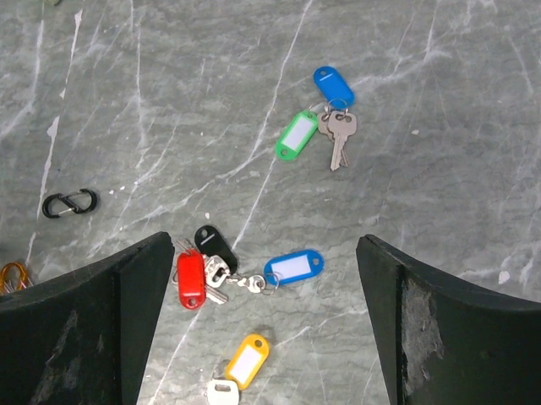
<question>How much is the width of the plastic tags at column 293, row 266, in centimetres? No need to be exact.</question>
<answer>roughly 2 centimetres</answer>
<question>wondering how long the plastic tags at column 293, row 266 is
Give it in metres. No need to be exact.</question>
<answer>roughly 0.05 metres</answer>
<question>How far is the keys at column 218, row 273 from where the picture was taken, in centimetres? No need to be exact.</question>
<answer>roughly 27 centimetres</answer>
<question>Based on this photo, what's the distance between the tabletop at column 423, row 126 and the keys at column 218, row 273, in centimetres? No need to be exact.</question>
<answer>roughly 21 centimetres</answer>
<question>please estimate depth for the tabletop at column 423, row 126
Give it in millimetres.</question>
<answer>roughly 282 millimetres</answer>
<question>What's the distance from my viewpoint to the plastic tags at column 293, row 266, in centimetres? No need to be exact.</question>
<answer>roughly 27 centimetres</answer>
